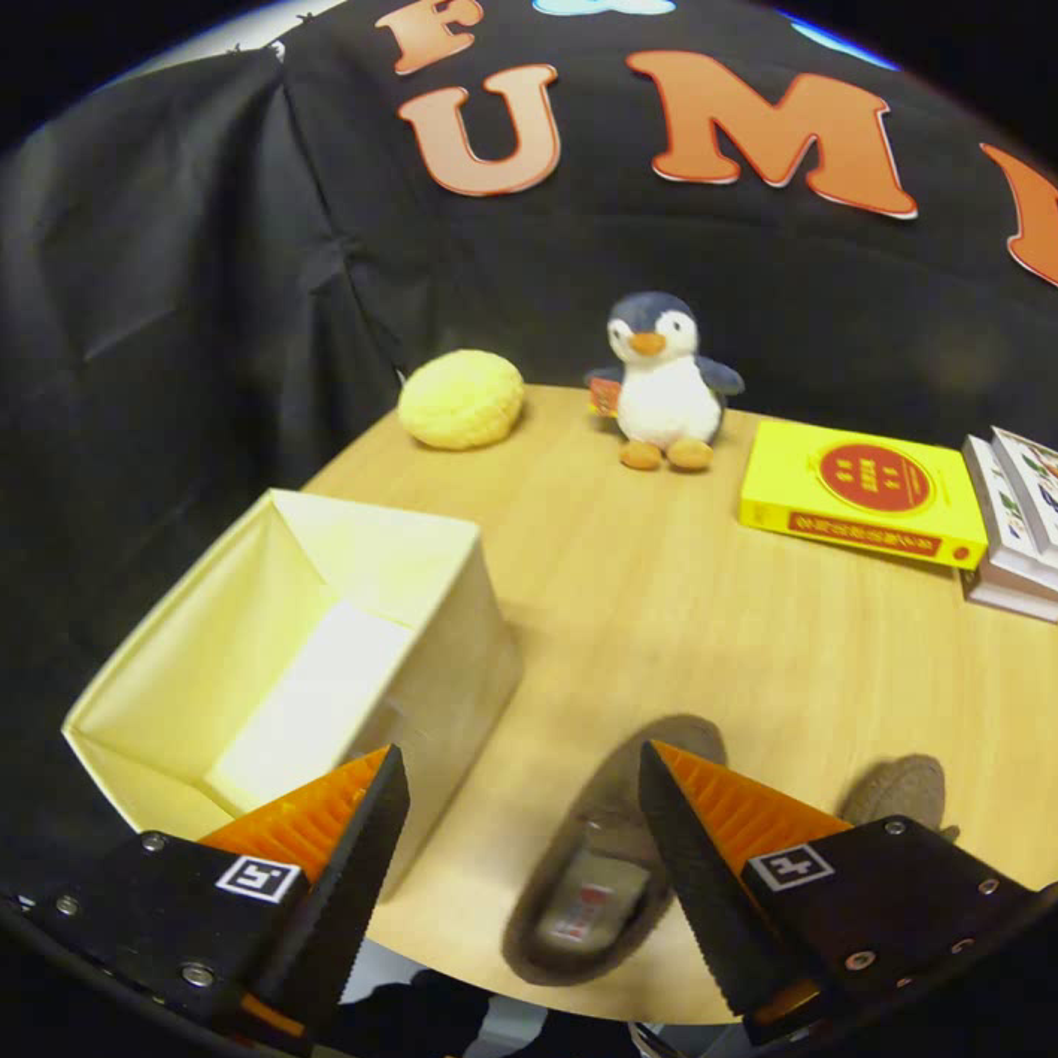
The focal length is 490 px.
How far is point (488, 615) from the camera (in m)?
0.300
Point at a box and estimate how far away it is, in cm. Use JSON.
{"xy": [323, 651], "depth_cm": 40.6}
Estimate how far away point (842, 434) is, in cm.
46.7
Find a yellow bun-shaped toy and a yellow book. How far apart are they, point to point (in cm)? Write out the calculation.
Yellow bun-shaped toy: at (461, 397), depth ≈ 56.8 cm
Yellow book: at (860, 490), depth ≈ 39.4 cm
Gap in the image plane ≈ 43.3 cm
Depth gap = 56.8 - 39.4 = 17.4 cm
Total distance = √(gap in the image plane² + depth gap²) = √(43.3² + 17.4²) = 46.7 cm
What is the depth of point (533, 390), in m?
0.738
